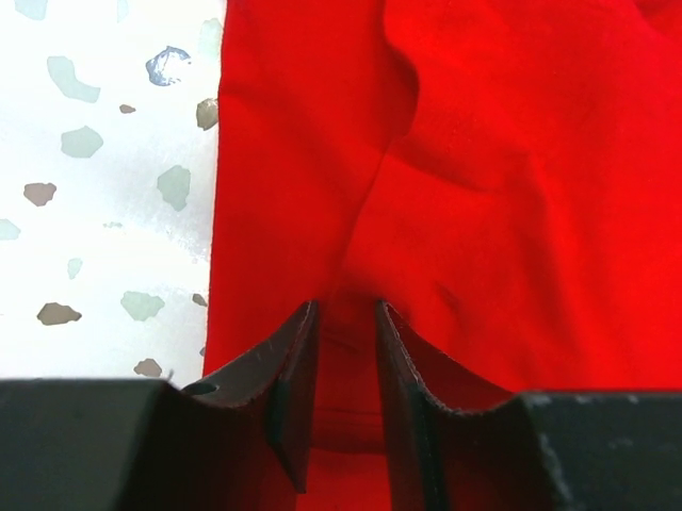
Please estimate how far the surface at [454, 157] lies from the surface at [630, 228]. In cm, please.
6.8

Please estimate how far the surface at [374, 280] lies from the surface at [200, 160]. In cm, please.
7.5

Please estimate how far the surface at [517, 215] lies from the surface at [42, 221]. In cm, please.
16.8

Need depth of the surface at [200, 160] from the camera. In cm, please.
14.8

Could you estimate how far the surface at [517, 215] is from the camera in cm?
14.3

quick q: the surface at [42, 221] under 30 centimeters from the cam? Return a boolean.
true

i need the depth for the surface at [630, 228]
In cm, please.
14.4

